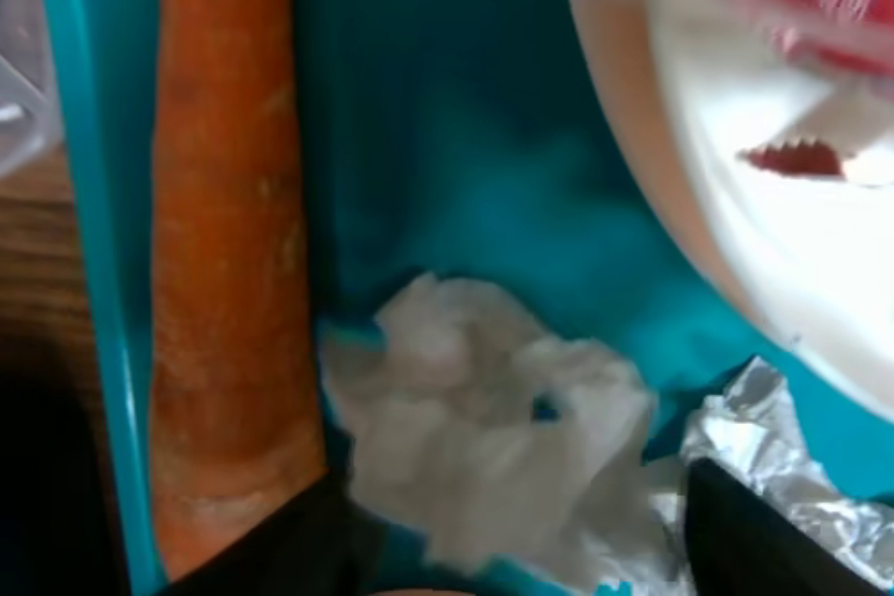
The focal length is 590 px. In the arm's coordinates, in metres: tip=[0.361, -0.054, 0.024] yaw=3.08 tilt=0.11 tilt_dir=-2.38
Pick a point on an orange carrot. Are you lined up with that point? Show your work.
Orange carrot: at (236, 417)
Spot straight below the gripper: (527, 465)
Gap right in the picture ≈ -0.046 m
Gap up in the picture ≈ 0.012 m
Picture right, in the arm's axes = (cos(yaw), sin(yaw)) = (cos(3.08), sin(3.08)) = (-0.998, 0.062)
Picture up, in the arm's axes = (-sin(yaw), cos(yaw)) = (-0.062, -0.998)
Move = gap right × picture right + gap up × picture up = -0.046 × (-0.998, 0.062) + 0.012 × (-0.062, -0.998) = (0.045, -0.015) m
Goal = tip + move = (0.361, -0.054) + (0.045, -0.015) = (0.406, -0.069) m
Distance to move = √(0.045² + (-0.015)²) = 0.047 m
Lined up (within 0.02 m)? 0.047 ≥ 0.02, so no
